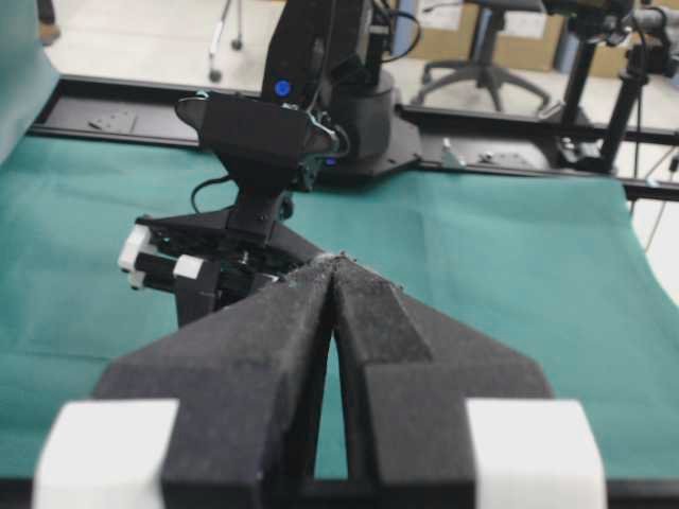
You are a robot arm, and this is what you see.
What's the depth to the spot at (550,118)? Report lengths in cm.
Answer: Around 87.0 cm
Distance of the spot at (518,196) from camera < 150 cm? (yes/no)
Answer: Yes
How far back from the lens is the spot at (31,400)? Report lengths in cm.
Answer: Around 44.7 cm
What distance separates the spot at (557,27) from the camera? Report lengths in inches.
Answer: Around 111.3 in
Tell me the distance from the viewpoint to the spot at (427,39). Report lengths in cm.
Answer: Around 280.3 cm
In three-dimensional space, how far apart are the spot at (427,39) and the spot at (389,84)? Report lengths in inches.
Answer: Around 87.4 in
